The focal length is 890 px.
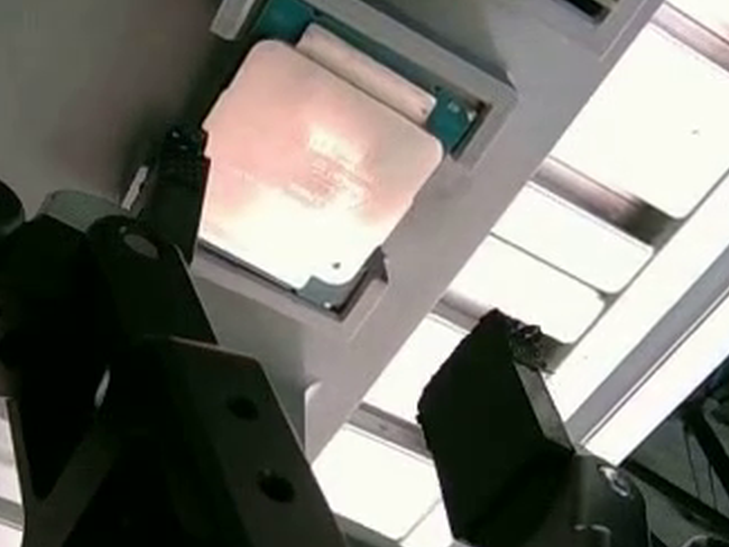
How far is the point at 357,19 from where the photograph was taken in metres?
0.16

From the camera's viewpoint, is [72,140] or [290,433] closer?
[290,433]

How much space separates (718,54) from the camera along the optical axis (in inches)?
7.65

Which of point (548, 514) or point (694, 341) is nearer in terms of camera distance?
point (548, 514)

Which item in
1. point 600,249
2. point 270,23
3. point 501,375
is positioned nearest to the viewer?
point 501,375

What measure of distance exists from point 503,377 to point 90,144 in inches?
3.96

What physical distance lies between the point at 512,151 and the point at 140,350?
0.393 feet

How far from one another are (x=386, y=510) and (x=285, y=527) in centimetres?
18.6

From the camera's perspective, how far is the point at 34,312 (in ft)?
0.33

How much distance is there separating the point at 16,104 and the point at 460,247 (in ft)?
0.33

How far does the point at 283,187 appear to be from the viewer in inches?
6.93

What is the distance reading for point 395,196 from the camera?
179 mm

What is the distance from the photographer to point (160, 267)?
10.8cm

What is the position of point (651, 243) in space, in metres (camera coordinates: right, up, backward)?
(0.067, 0.007, -0.217)

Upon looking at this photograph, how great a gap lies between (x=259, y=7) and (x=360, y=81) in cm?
2.3

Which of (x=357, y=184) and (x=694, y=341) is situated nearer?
(x=357, y=184)

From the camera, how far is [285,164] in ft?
0.57

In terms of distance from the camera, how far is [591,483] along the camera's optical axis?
0.12 meters

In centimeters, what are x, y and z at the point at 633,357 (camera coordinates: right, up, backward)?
(6.7, -2.2, -23.2)

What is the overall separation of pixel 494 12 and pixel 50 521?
127mm

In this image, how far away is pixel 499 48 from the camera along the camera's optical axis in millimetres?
180

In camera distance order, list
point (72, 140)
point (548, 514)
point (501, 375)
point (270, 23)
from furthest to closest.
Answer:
1. point (72, 140)
2. point (270, 23)
3. point (501, 375)
4. point (548, 514)

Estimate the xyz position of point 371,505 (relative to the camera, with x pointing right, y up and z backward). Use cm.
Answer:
(0.2, -6.6, -25.3)
